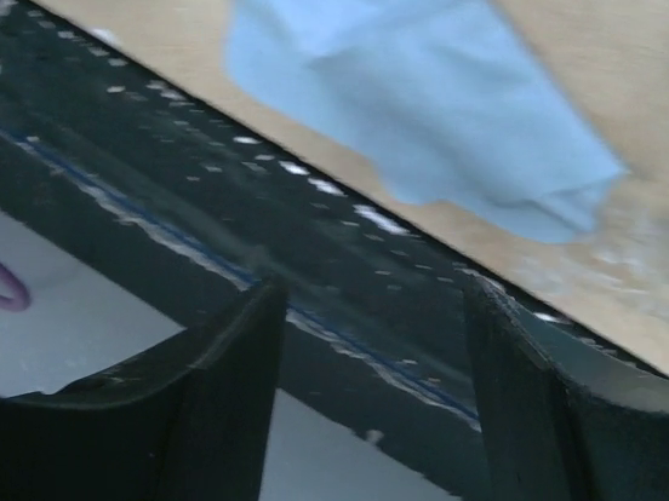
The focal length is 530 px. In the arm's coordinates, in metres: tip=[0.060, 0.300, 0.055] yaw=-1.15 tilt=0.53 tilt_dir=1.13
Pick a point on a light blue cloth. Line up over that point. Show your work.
Light blue cloth: pixel (413, 73)
Spot straight below the gripper: (421, 245)
Offset right in the image: about 0.000 m
Offset up in the image: about 0.063 m
Image right, in the arm's axes = (cos(yaw), sin(yaw)) = (cos(-1.15), sin(-1.15)) = (0.408, -0.913)
Image up, in the arm's axes = (-sin(yaw), cos(yaw)) = (0.913, 0.408)
Move = offset right * image right + offset up * image up = 0.000 * (0.408, -0.913) + 0.063 * (0.913, 0.408) = (0.058, 0.026) m
Target = tip + move = (0.060, 0.300) + (0.058, 0.026) = (0.118, 0.326) m
Length of the move = sqrt(0.058^2 + 0.026^2) = 0.064 m
Lined up to begin with (within 0.02 m)? 0.064 >= 0.02, so no
